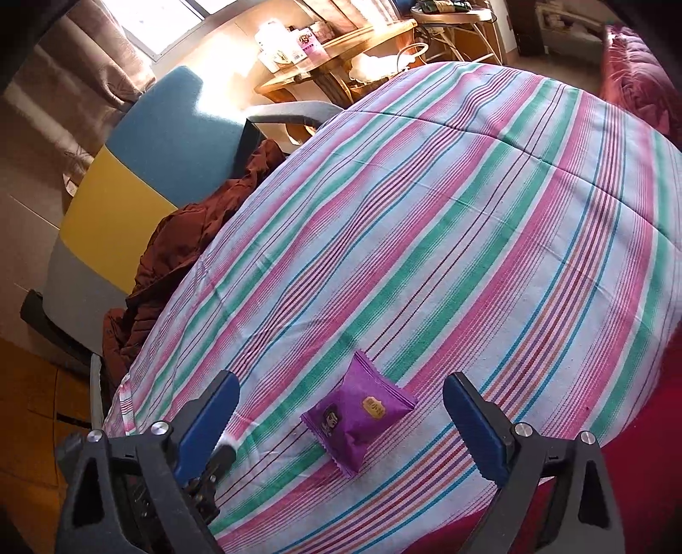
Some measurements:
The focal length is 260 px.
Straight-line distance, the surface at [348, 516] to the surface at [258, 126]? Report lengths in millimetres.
Roughly 996 millimetres.

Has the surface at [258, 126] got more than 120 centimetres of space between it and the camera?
No.

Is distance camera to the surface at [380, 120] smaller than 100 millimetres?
No.

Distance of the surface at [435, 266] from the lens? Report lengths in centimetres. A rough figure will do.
Roughly 18 centimetres.

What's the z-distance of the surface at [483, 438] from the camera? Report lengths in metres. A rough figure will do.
Roughly 0.07 metres.

